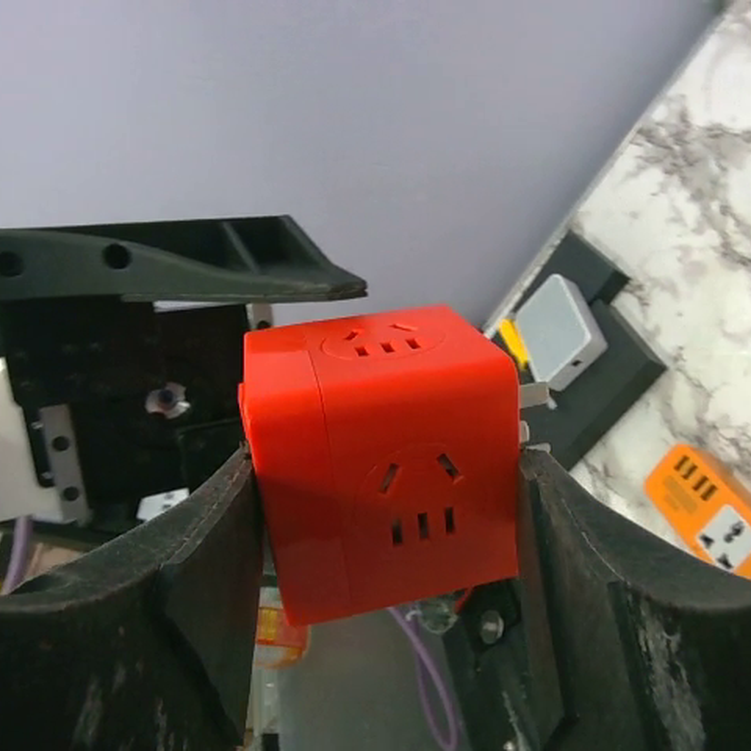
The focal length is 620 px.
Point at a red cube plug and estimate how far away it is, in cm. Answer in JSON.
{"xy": [380, 418], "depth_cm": 12.6}
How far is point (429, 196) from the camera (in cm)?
70.6
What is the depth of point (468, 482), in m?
0.137
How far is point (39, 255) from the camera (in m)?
0.188
